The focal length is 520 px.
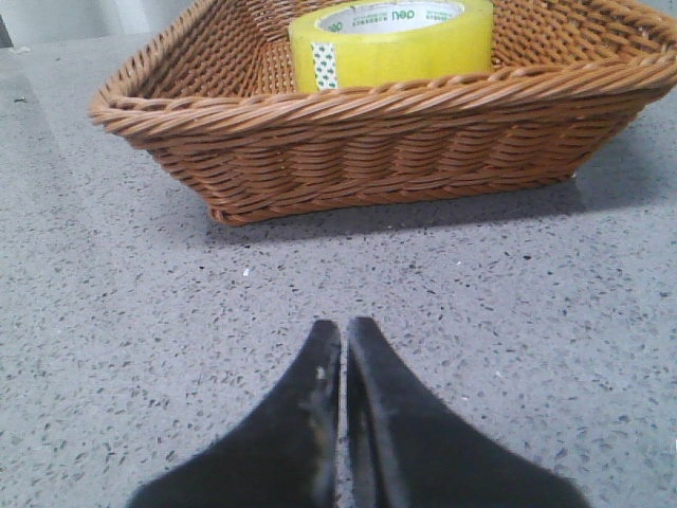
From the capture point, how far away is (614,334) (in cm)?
17.1

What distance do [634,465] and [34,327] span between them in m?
0.21

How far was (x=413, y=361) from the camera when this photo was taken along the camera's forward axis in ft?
0.56

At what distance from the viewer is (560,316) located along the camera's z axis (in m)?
0.18

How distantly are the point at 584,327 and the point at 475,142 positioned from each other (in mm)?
78

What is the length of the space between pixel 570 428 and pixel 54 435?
153 millimetres

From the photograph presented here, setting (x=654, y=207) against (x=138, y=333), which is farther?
(x=654, y=207)

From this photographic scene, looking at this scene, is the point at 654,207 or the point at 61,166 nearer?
the point at 654,207

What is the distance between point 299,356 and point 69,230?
0.21 meters

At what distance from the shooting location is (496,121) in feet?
0.62

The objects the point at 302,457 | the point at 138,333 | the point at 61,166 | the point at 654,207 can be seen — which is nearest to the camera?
the point at 302,457

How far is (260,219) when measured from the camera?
242 millimetres

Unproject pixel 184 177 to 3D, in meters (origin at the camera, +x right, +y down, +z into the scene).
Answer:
(-0.065, -0.023, 0.218)

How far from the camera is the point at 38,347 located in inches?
7.67

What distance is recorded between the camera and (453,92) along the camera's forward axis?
0.18 metres

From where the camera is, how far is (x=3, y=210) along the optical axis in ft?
0.94

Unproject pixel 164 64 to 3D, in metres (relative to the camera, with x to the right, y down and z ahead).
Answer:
(-0.086, -0.083, 0.259)

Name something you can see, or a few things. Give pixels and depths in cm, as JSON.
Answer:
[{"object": "tape", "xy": [391, 42], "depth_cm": 24.6}]
